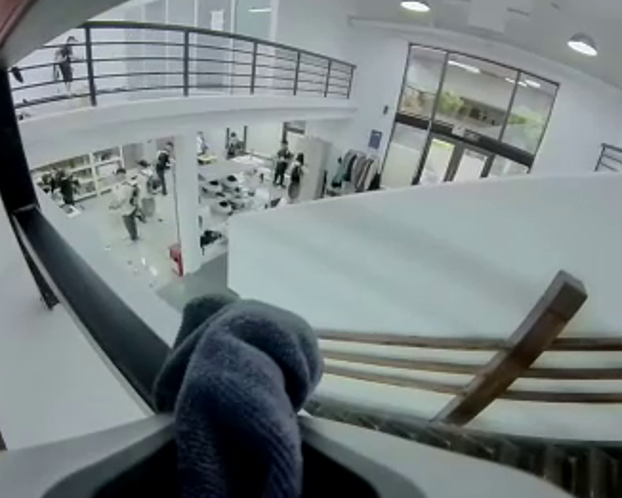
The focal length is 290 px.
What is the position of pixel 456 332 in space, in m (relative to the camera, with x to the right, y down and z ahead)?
(0.827, 0.448, 1.547)

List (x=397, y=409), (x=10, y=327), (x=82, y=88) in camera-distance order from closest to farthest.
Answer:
(x=10, y=327)
(x=397, y=409)
(x=82, y=88)

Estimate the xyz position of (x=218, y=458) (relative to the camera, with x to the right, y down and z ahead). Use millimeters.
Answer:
(-25, 63, 69)

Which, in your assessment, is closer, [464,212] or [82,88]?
[464,212]

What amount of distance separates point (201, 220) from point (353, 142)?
4.949 meters

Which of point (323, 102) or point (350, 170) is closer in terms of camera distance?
point (323, 102)

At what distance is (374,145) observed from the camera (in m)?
7.467

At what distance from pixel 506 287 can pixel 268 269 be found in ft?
5.060

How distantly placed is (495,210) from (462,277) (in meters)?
0.368

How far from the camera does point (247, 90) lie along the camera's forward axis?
438.9cm

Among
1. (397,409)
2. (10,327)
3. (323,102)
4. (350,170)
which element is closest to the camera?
(10,327)

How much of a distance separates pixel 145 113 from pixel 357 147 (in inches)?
234.47

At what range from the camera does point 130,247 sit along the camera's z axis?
506.3 centimetres

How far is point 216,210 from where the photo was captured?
4.732 m

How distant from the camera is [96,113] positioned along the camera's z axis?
2.148 m

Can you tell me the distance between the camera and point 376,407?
1.988 m

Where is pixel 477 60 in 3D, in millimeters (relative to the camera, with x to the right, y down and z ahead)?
(3895, -4189, 5719)

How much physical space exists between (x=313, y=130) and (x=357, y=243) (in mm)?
7077

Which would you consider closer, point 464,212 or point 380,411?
point 464,212

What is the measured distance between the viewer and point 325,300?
1981 mm

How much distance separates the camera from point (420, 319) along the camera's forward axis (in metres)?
1.649

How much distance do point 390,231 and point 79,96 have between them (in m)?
3.134

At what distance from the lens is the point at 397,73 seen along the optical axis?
6.537 meters
